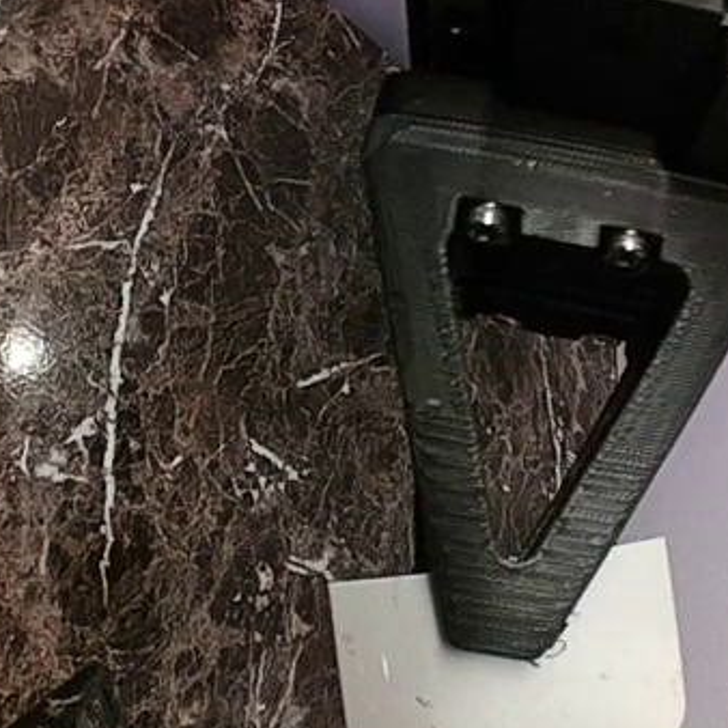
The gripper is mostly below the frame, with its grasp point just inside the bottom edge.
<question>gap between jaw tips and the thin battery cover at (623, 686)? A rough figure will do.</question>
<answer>roughly 3 centimeters</answer>
